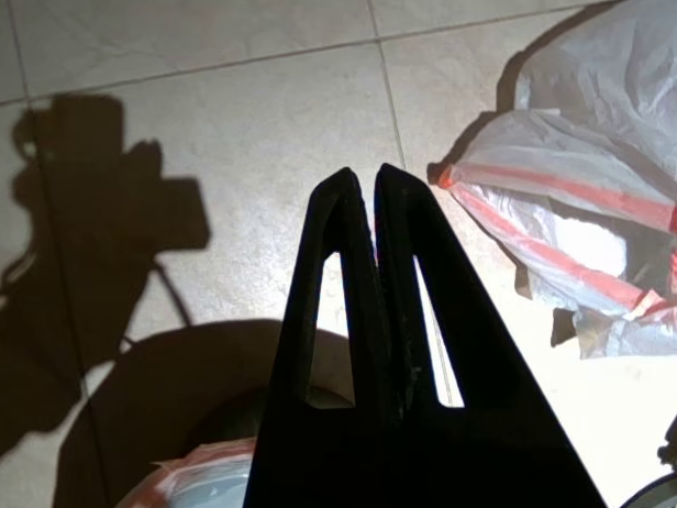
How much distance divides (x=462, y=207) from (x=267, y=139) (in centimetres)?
17.8

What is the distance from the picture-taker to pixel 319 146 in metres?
0.604

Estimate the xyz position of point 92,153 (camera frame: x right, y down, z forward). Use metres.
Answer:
(-0.206, -0.084, 0.584)

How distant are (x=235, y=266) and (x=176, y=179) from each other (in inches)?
3.46

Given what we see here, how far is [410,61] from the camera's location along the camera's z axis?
609 millimetres

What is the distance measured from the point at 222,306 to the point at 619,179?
0.321m

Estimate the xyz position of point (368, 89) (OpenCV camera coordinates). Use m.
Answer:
(0.024, -0.140, 0.606)

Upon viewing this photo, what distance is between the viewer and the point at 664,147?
0.445 m

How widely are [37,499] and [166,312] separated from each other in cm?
18.7

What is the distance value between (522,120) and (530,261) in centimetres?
12.2

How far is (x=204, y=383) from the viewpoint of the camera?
60.1cm

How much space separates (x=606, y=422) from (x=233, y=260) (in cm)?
35.6

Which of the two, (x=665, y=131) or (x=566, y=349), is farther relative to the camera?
(x=566, y=349)

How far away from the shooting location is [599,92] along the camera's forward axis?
1.583ft

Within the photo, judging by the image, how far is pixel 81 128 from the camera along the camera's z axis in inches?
22.94

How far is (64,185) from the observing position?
58.3 centimetres

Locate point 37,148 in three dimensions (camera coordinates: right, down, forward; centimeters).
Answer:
(-25.0, -8.7, 57.9)

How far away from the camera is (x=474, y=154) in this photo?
0.570 metres

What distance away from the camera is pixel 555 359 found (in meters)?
0.639
